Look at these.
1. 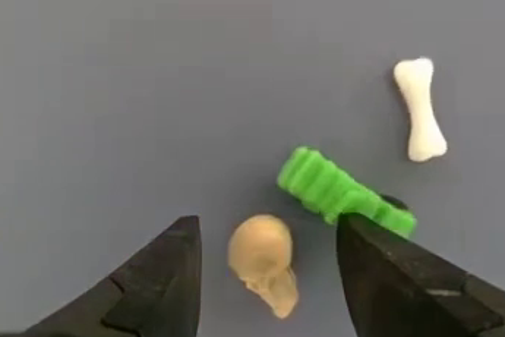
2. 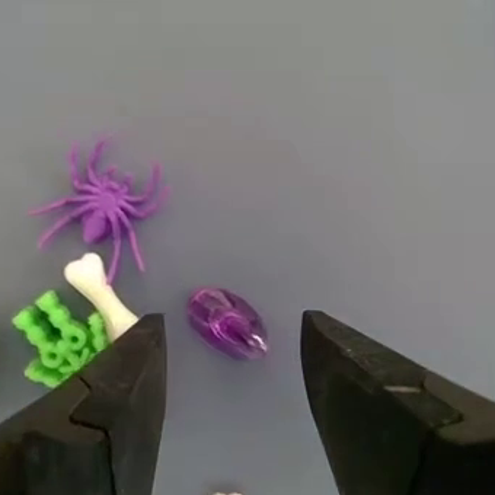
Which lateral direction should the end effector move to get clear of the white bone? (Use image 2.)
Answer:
Right
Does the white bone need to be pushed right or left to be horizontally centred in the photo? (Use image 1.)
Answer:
Left
